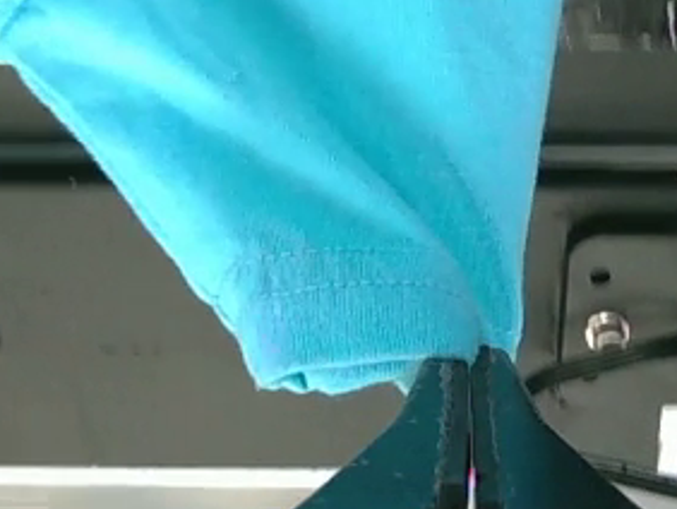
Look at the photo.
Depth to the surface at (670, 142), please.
262mm.
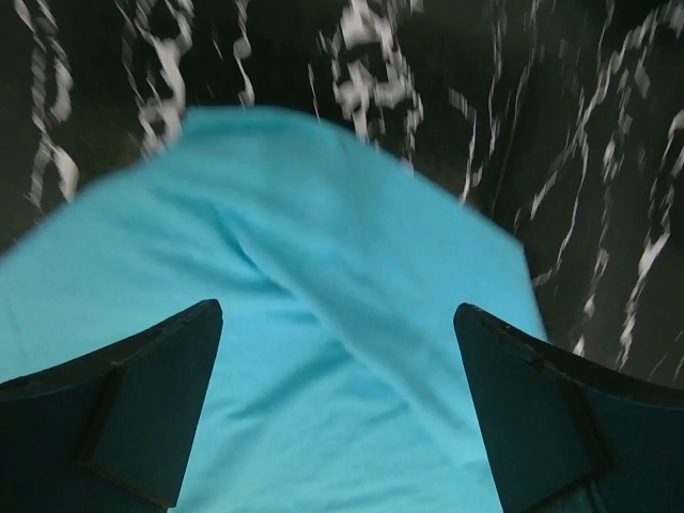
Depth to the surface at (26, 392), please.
66mm.
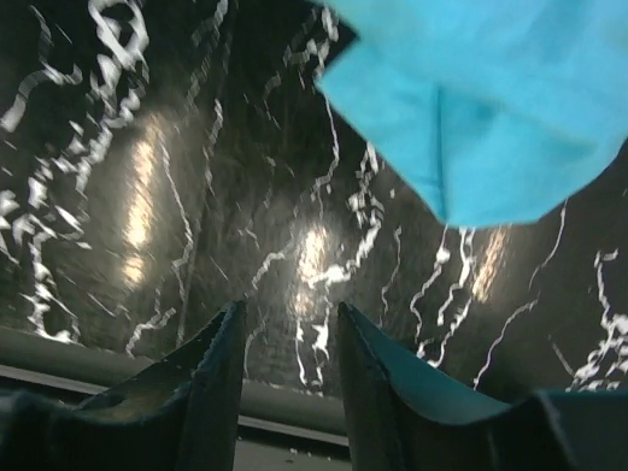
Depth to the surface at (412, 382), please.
85mm.
